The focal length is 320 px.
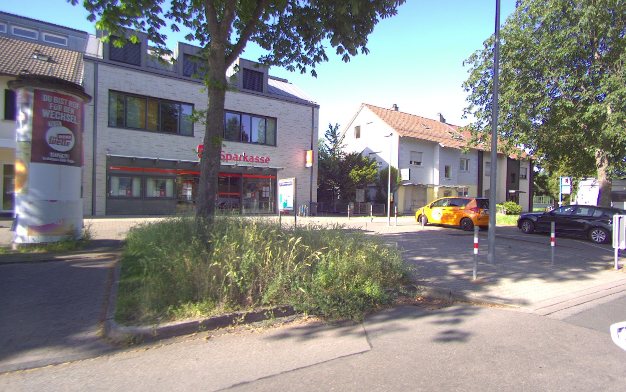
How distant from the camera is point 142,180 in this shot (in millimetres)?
17123

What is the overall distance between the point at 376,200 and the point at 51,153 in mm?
24194

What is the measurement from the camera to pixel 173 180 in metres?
18.0

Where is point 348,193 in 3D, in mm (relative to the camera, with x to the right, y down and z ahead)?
(2649, -386, 25996)

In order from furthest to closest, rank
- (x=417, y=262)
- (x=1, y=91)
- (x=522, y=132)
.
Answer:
(x=522, y=132), (x=1, y=91), (x=417, y=262)

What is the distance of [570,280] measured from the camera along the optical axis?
6.23 m

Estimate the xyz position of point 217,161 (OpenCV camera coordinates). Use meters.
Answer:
(-2.03, -0.72, 6.63)

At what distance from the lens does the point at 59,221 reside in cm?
801

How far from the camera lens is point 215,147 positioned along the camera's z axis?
6.50 m

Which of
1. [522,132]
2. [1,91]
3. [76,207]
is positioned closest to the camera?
[76,207]

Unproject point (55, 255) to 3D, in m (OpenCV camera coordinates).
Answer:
(-5.85, 1.23, 7.24)

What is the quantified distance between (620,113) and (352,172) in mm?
14890

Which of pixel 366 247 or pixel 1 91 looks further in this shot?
pixel 1 91

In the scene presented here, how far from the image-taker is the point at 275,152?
21.3m

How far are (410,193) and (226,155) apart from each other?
1708 centimetres

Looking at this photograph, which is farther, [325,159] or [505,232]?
[325,159]

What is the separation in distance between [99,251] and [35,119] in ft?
11.2

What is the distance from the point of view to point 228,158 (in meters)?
19.6

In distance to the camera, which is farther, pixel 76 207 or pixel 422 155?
pixel 422 155

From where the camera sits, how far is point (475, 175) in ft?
112

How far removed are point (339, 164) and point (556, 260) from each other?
18340 mm

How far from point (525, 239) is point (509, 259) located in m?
5.49

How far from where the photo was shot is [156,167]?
17430 mm
